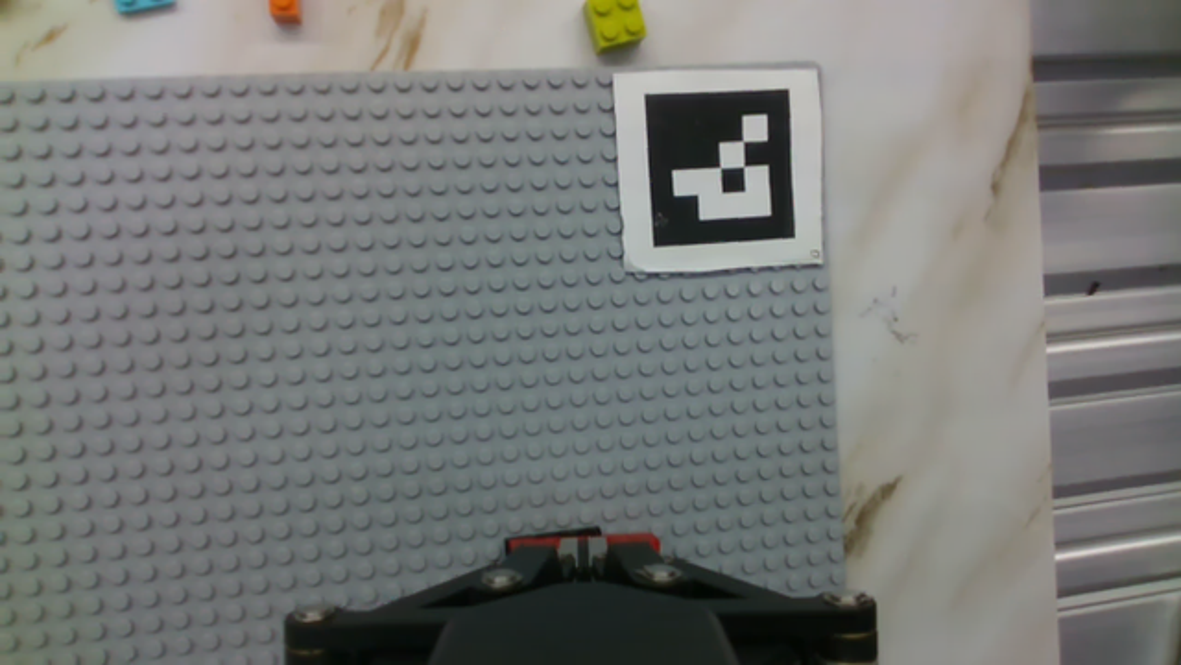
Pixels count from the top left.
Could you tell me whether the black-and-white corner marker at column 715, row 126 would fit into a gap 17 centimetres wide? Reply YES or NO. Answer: YES.
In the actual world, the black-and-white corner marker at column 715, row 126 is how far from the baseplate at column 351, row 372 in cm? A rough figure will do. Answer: 14 centimetres or so.
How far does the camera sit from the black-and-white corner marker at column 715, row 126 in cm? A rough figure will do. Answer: It's roughly 28 centimetres from the lens.
